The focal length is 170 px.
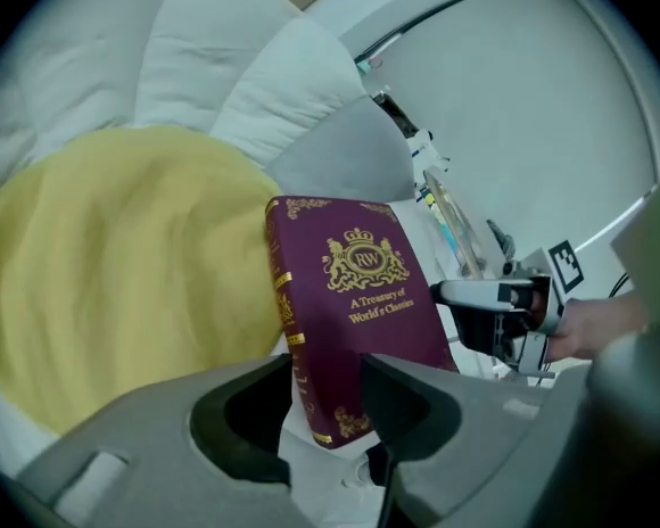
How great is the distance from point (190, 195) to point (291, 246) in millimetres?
120

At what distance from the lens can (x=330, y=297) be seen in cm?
13.6

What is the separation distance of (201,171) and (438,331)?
32.1cm

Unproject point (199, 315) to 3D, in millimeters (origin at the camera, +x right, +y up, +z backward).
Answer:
(-107, -42, -118)

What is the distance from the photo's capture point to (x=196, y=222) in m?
0.138

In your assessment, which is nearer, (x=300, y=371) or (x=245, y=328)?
(x=300, y=371)

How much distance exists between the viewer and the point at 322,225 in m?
0.163

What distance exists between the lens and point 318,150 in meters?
0.282

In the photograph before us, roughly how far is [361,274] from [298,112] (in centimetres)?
31.4

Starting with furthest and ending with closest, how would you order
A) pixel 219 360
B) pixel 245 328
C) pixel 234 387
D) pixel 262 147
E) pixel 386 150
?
1. pixel 386 150
2. pixel 262 147
3. pixel 245 328
4. pixel 219 360
5. pixel 234 387

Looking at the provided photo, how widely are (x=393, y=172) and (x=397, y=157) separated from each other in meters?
0.044

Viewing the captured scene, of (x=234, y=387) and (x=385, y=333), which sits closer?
(x=234, y=387)

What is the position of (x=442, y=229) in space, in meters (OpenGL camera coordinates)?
(0.233, 0.074, -0.317)

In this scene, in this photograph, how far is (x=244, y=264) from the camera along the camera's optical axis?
6.41 inches

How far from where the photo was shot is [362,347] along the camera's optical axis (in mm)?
128

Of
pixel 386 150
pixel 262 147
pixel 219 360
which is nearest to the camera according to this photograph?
pixel 219 360

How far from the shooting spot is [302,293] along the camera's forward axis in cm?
13.1

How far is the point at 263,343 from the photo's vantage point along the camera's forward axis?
13.7 centimetres

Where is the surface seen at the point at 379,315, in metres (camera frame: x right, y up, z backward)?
(0.044, -0.046, -0.144)

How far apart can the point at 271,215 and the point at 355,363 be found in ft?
0.498

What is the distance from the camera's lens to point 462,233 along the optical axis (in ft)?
0.845

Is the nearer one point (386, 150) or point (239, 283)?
point (239, 283)

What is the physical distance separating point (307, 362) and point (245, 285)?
94 mm
